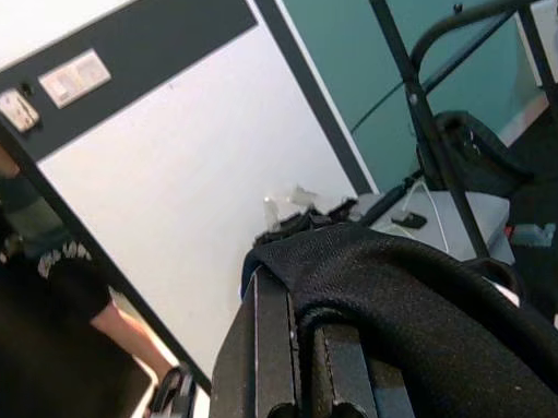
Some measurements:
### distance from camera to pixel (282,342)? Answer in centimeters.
7.5 centimeters

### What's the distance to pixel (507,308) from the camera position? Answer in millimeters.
103 millimeters

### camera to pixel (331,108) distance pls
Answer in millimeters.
1416 millimeters

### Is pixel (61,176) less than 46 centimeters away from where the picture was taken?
No

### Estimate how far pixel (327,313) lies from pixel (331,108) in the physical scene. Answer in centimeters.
138.8 centimeters

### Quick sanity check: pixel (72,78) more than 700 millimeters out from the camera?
Yes

